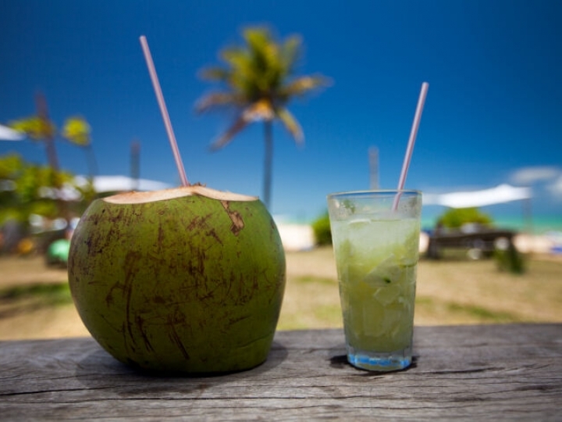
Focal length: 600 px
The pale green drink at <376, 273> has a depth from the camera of 18.9 inches.
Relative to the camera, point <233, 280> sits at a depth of 17.7 inches.
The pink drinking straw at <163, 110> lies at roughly 19.6 inches from the camera.
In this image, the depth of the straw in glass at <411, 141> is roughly 19.6 inches.
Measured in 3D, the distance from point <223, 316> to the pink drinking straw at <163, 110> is 7.0 inches.
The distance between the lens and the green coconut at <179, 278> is 17.2 inches.
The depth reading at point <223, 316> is 17.8 inches.
